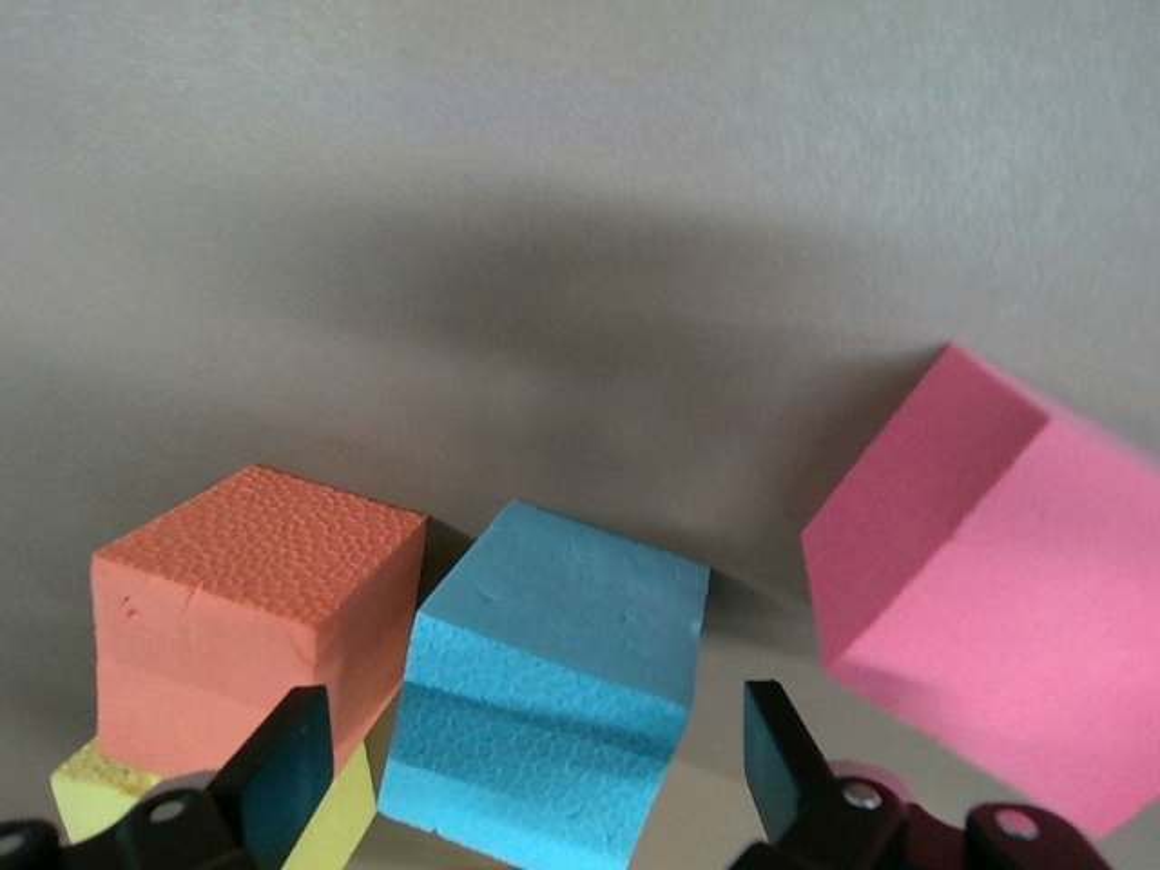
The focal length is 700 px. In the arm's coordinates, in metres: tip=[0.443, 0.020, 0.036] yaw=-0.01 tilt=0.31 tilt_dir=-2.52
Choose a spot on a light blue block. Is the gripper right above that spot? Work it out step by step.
Light blue block: pixel (542, 698)
Going straight down, the gripper lands at: (537, 693)
Offset right in the picture ≈ 0.008 m
Offset up in the picture ≈ 0.015 m
Picture right, in the arm's axes = (cos(yaw), sin(yaw)) = (cos(-0.01), sin(-0.01)) = (1.000, -0.010)
Picture up, in the arm's axes = (-sin(yaw), cos(yaw)) = (0.010, 1.000)
Move = offset right × picture right + offset up × picture up = 0.008 × (1.000, -0.010) + 0.015 × (0.010, 1.000) = (0.008, 0.015) m
Goal = tip + move = (0.443, 0.020) + (0.008, 0.015) = (0.451, 0.035) m
Length of the move = √(0.008² + 0.015²) = 0.017 m
Lined up (within 0.02 m)? 0.017 < 0.02, so yes
